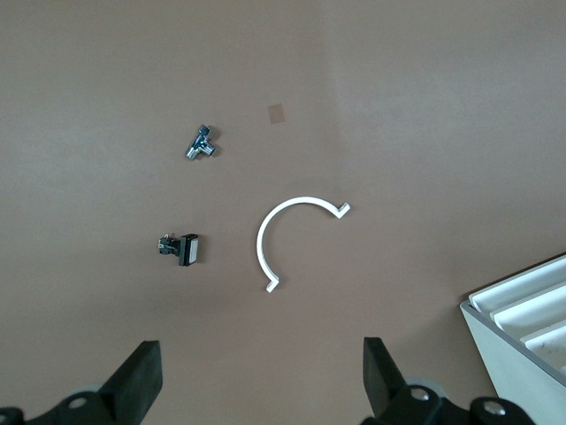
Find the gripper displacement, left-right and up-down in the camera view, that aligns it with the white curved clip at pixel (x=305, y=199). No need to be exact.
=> Shift 0.04 meters right and 0.05 meters up.
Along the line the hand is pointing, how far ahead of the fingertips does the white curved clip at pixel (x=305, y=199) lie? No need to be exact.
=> Roughly 0.41 meters ahead of the tips.
